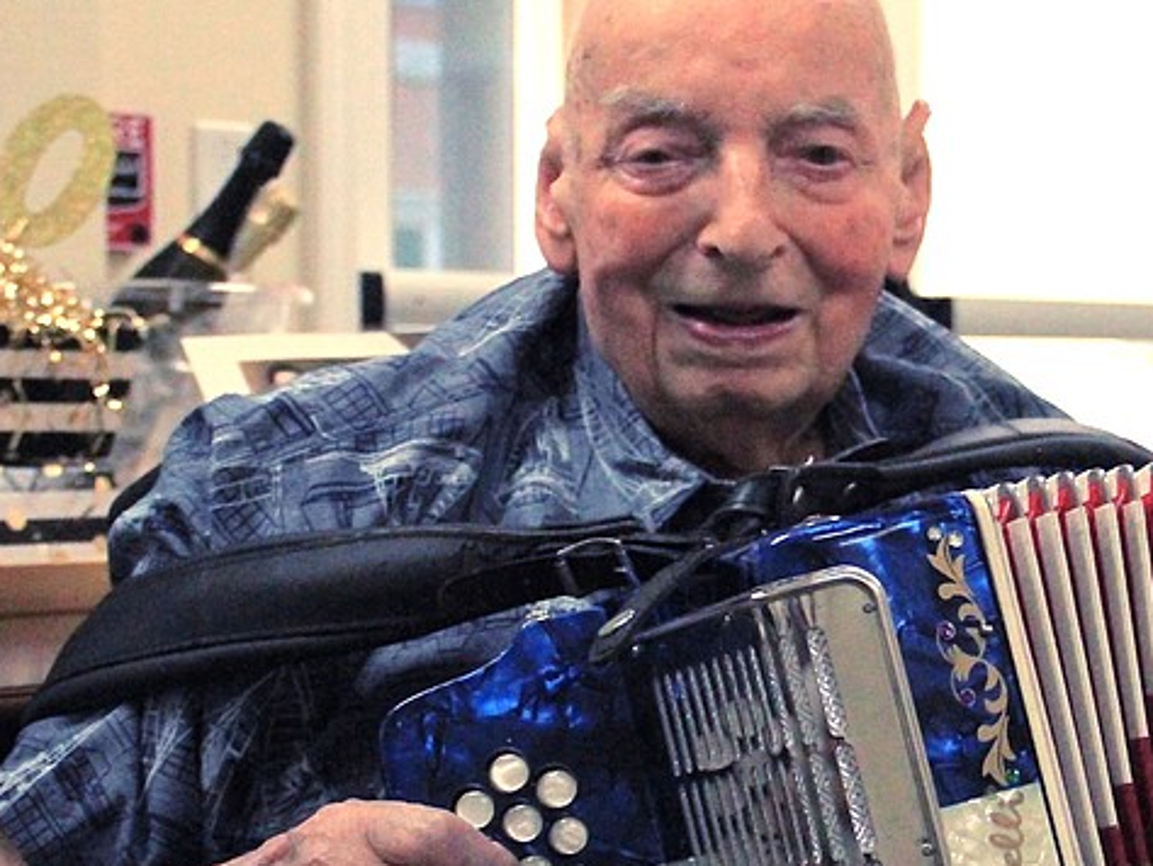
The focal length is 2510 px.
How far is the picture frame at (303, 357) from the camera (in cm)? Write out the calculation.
Opposite edges: (184, 360), (406, 348)
Real span ≈ 15.1 cm
Span in pixels = √((406 - 184)² + (360 - 348)²) = 222 px
Distance from the camera = focal length × real span / span in pixels = 2510 × 15.1 / 222 = 170.7 cm
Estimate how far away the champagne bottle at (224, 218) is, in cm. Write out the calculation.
Opposite edges: (293, 135), (138, 315)
Real span ≈ 18.5 cm
Span in pixels = √((293 - 138)² + (315 - 135)²) = 238 px
Distance from the camera = focal length × real span / span in pixels = 2510 × 18.5 / 238 = 195.1 cm
